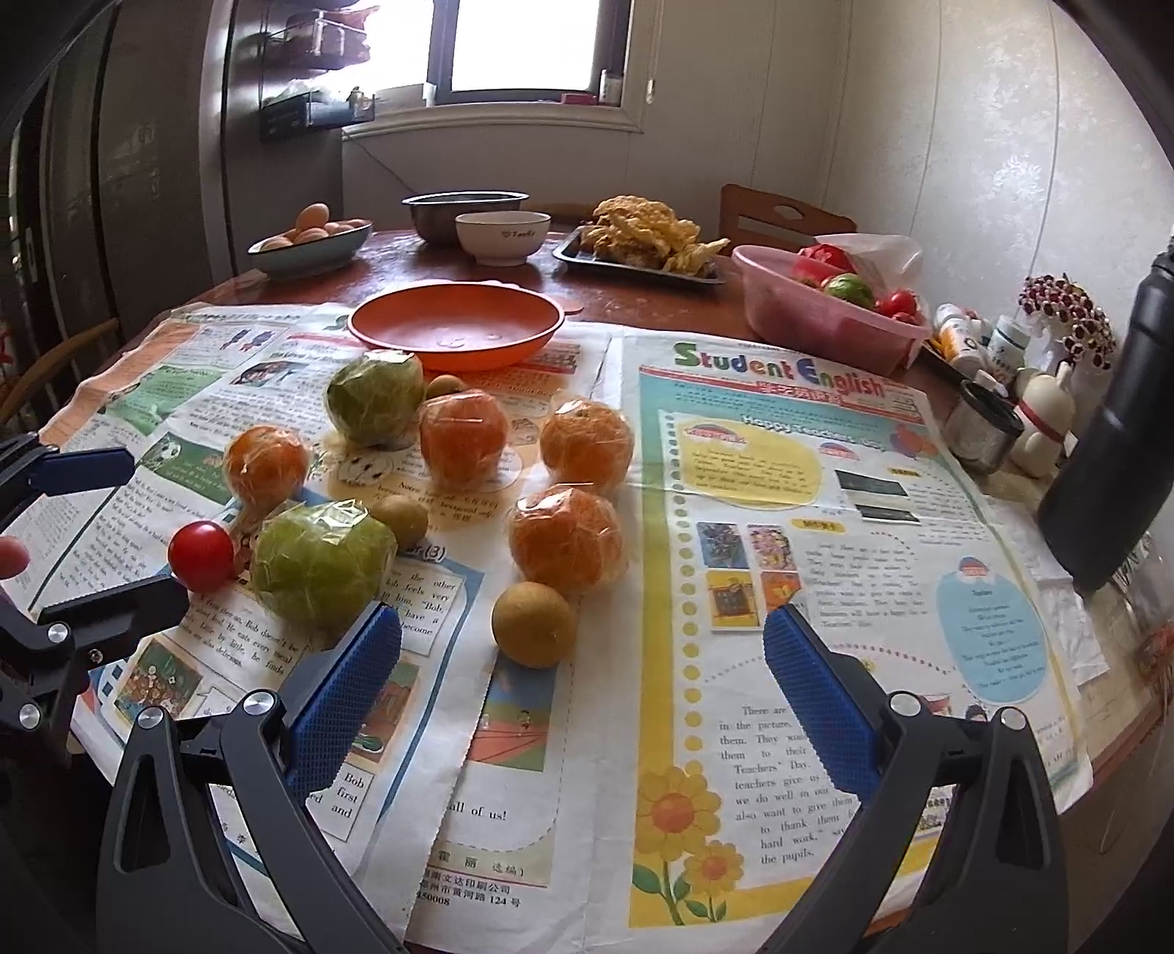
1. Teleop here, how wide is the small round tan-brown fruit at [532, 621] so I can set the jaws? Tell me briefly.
About 2.6 centimeters.
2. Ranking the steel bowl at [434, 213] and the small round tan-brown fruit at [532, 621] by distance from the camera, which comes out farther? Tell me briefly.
The steel bowl, by depth.
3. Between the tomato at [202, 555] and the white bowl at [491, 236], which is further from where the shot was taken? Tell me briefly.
It's the white bowl.
